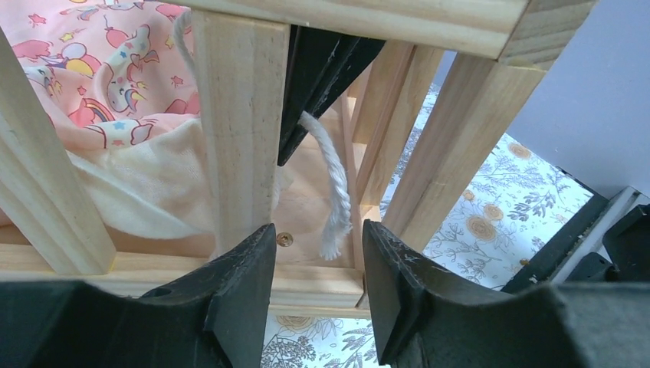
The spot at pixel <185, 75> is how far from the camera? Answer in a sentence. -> The distance between the lens and the spot at pixel <185, 75> is 9.4 in.
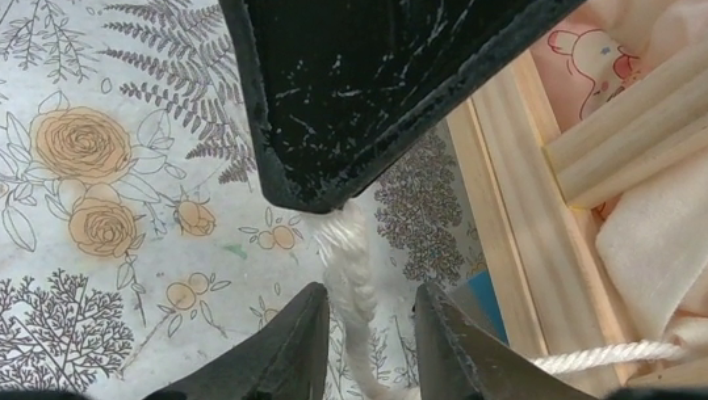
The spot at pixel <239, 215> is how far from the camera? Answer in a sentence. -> The distance between the lens and the spot at pixel <239, 215> is 10.9 in.
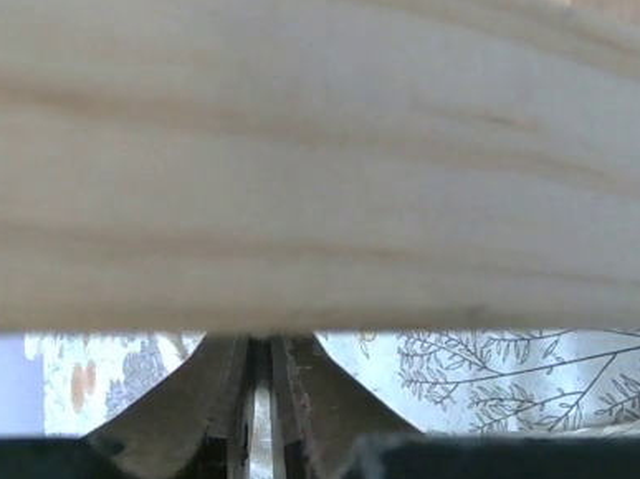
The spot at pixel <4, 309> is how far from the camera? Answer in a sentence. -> The distance between the lens and the spot at pixel <4, 309> is 1.2 in.
